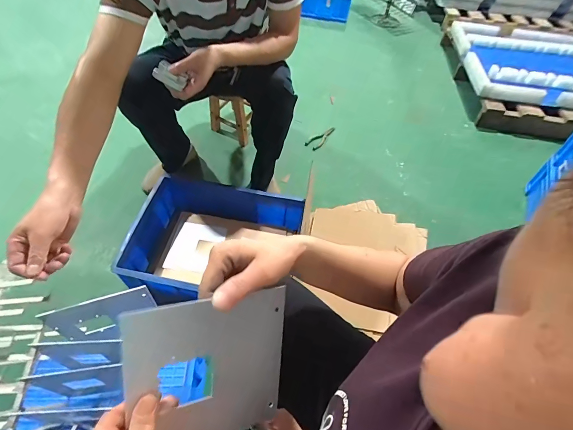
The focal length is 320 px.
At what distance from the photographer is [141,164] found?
5.108ft

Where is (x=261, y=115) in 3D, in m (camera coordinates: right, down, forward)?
(-0.094, -0.375, 1.215)

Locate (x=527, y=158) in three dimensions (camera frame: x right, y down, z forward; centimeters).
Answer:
(118.9, -27.9, 158.9)

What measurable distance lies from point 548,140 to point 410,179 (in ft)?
2.665

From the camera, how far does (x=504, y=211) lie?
4.726ft

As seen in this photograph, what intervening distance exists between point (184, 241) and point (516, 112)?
170.4cm

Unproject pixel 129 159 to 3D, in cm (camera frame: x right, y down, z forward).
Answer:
(-74.5, -26.1, 152.7)

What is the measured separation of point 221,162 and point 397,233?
92.4 cm

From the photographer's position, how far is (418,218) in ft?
4.854

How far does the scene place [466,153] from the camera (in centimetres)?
161.6

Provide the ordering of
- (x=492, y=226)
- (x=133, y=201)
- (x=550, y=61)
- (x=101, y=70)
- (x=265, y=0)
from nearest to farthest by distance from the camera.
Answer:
(x=101, y=70)
(x=265, y=0)
(x=492, y=226)
(x=133, y=201)
(x=550, y=61)

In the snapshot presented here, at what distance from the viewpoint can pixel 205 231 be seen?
42.06 inches

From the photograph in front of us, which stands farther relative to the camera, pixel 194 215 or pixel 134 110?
pixel 194 215

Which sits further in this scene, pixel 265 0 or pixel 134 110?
pixel 134 110

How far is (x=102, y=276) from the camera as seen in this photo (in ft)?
3.667

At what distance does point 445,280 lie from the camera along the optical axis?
0.933 feet

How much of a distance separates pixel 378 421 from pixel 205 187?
3.017 feet

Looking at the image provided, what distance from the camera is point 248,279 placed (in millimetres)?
309

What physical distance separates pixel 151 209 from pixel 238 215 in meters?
0.288

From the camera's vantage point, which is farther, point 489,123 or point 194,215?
point 489,123

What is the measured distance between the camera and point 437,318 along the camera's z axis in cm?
26.6

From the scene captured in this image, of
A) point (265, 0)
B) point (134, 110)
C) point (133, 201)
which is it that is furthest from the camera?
point (133, 201)

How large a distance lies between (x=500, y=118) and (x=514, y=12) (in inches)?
43.61
